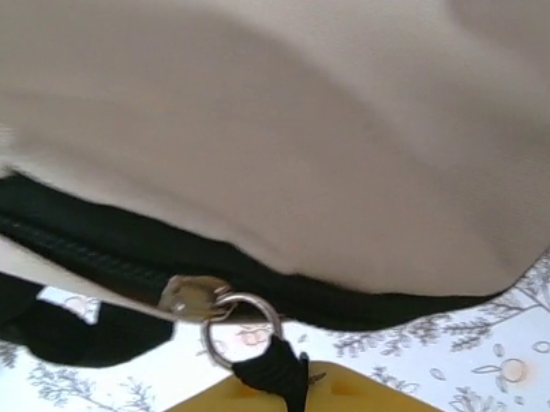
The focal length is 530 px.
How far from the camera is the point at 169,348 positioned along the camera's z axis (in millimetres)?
193

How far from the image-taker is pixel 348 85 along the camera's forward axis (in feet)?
0.491

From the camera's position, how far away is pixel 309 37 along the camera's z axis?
14.9 centimetres

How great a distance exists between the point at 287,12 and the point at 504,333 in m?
0.136

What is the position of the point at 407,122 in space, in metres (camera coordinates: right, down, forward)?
(0.038, -0.024, 0.152)

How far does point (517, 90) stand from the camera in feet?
0.499

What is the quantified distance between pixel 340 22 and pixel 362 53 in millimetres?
11

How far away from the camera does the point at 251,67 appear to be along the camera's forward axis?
5.93 inches

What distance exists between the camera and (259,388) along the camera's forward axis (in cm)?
8.1

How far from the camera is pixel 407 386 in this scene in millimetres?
195

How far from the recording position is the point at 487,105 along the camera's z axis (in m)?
0.152

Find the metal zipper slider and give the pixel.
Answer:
(197, 298)

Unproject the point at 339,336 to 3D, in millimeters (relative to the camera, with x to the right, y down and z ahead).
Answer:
(23, 47, 193)

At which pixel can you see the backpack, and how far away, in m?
(255, 66), 0.151 m

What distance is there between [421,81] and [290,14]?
42mm

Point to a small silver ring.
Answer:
(240,325)

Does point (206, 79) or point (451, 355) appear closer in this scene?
point (206, 79)

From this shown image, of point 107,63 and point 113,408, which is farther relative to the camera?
point 113,408

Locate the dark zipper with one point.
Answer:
(96, 244)

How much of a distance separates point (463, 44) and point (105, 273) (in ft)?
0.372

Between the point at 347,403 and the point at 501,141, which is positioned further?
the point at 501,141
